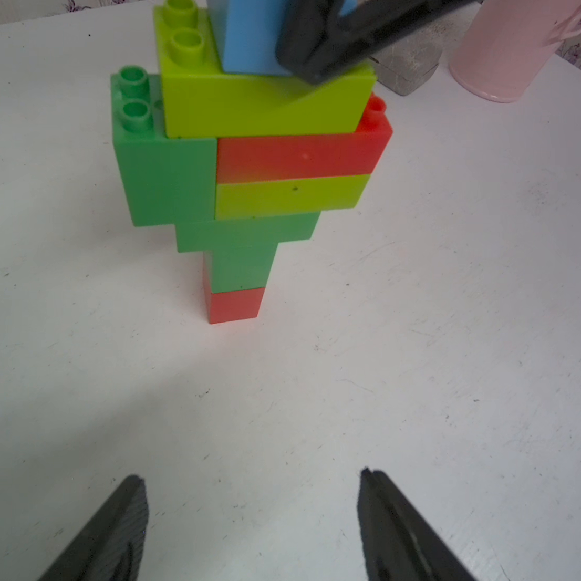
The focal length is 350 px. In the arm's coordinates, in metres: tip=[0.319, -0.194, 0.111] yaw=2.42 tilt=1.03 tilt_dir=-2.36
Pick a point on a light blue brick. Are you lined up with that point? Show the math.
Light blue brick: pixel (251, 28)
Where the gripper would land if lowered vertically: (235, 506)
Offset right in the picture ≈ -0.010 m, after correcting for the viewing angle (in raw pixels, the point is right of the landing spot)
Offset up in the picture ≈ 0.081 m
Picture right, in the arm's axes = (cos(yaw), sin(yaw)) = (cos(2.42), sin(2.42)) = (-0.751, 0.661)
Picture up, in the arm's axes = (-sin(yaw), cos(yaw)) = (-0.661, -0.751)
Move = offset right × picture right + offset up × picture up = -0.010 × (-0.751, 0.661) + 0.081 × (-0.661, -0.751) = (-0.046, -0.067) m
Goal = tip + move = (0.319, -0.194) + (-0.046, -0.067) = (0.273, -0.261) m
Distance to move = √((-0.046)² + (-0.067)²) = 0.081 m
Lined up (within 0.02 m)? 0.081 ≥ 0.02, so no
